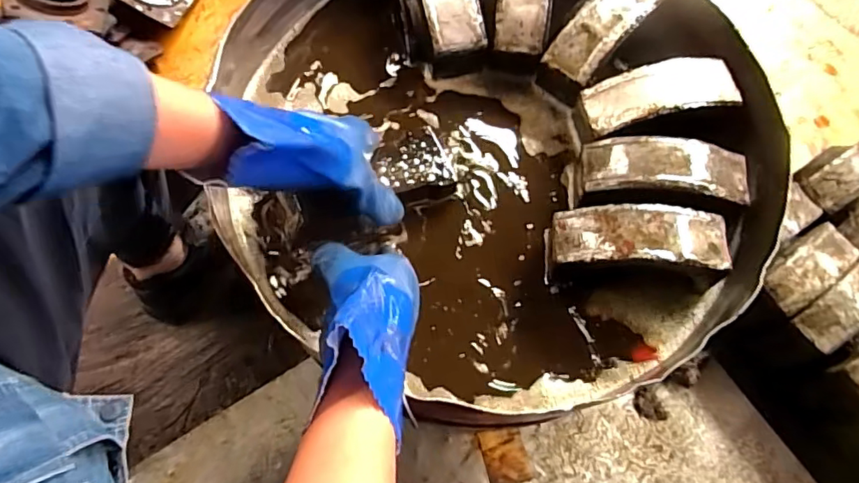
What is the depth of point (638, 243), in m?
0.499
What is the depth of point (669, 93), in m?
0.549
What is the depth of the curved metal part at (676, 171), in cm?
53.7
